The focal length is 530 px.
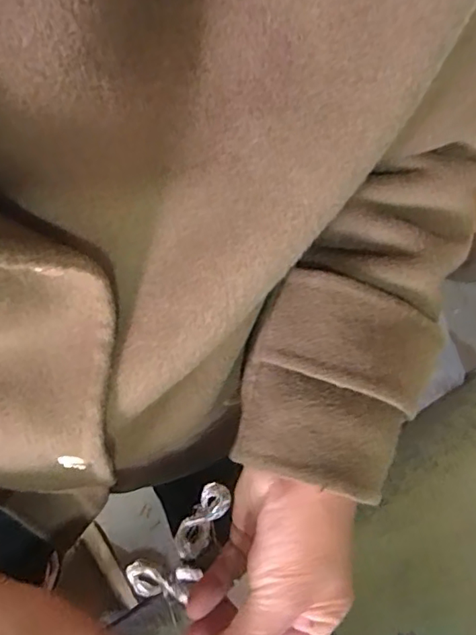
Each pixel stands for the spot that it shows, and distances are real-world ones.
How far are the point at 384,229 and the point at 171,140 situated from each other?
5.37 inches

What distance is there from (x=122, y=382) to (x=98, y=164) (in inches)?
3.52

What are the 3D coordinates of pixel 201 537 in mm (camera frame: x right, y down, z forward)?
(-23, 141, 330)

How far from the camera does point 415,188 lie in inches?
10.76

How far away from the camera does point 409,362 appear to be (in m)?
0.261

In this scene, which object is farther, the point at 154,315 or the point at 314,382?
the point at 314,382

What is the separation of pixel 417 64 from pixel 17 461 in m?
0.216

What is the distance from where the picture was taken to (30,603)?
219mm

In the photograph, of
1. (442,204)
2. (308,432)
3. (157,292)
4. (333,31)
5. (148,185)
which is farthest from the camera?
(442,204)

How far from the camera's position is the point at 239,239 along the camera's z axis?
0.616ft

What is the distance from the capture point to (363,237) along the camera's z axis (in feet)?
0.910

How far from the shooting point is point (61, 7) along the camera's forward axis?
12.0 centimetres

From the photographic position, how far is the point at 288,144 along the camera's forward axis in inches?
6.78

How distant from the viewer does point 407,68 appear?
0.156 m

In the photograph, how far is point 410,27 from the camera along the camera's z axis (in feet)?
0.495

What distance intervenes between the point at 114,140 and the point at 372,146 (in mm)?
79

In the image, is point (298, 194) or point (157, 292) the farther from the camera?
point (157, 292)

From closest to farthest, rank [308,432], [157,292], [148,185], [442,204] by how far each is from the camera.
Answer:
[148,185] → [157,292] → [308,432] → [442,204]

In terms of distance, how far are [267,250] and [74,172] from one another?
2.63 inches

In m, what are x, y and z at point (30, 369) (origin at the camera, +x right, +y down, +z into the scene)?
(-0.086, 0.022, 0.221)

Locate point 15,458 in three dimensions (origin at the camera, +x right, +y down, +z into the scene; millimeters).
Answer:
(-98, 62, 231)

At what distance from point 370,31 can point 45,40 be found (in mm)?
88

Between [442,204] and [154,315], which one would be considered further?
[442,204]
